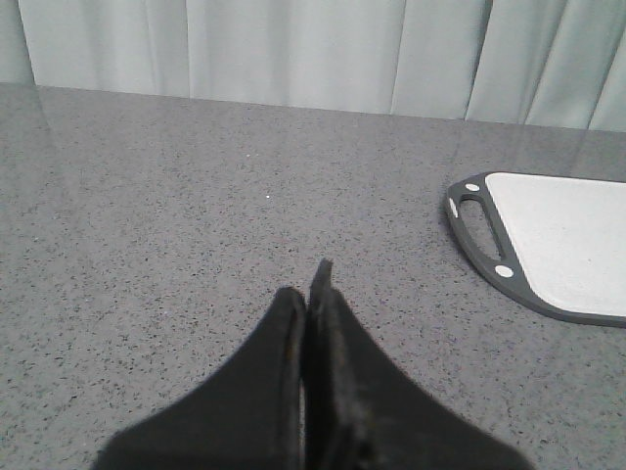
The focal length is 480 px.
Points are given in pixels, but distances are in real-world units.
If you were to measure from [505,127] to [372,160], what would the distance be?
0.25m

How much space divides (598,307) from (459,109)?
426 millimetres

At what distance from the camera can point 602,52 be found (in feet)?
2.29

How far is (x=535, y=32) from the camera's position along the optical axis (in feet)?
2.23

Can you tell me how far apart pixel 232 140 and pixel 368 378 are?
0.59m

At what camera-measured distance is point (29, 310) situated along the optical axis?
0.37 m

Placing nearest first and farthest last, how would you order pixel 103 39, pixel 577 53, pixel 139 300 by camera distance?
pixel 139 300, pixel 577 53, pixel 103 39

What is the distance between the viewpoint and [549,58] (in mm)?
694

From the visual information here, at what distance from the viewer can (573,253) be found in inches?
18.01

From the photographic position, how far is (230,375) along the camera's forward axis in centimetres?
7.8

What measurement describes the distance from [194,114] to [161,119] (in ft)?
0.16

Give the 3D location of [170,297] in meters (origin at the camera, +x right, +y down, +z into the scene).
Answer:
(-0.116, 0.068, 0.389)

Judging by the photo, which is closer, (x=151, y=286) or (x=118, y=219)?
(x=151, y=286)

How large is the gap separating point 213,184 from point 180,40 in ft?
1.01

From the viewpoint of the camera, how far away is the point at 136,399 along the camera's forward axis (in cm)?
31.0

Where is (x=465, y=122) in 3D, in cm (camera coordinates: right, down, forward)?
(23.4, -14.0, 74.4)

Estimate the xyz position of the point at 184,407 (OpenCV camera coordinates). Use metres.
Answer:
(-0.018, 0.027, 0.067)

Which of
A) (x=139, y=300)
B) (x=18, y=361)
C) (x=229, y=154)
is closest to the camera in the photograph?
(x=18, y=361)

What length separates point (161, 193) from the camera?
52.2cm

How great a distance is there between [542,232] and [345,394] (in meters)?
0.46

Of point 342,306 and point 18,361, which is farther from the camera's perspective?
point 18,361

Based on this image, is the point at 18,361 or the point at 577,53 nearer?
the point at 18,361

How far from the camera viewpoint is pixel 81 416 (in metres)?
0.30
